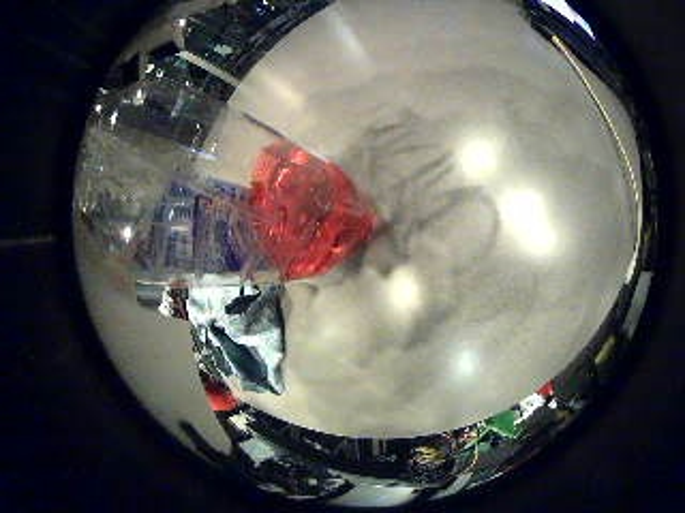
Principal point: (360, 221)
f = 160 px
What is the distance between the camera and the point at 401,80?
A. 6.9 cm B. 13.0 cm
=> B
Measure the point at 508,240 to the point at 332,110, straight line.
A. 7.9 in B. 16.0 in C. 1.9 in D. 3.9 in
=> A
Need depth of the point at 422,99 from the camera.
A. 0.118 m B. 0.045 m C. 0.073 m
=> A
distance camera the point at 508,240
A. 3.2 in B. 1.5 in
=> A
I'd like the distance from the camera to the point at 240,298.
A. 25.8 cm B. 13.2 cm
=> B
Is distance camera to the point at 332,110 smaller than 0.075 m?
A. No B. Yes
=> A
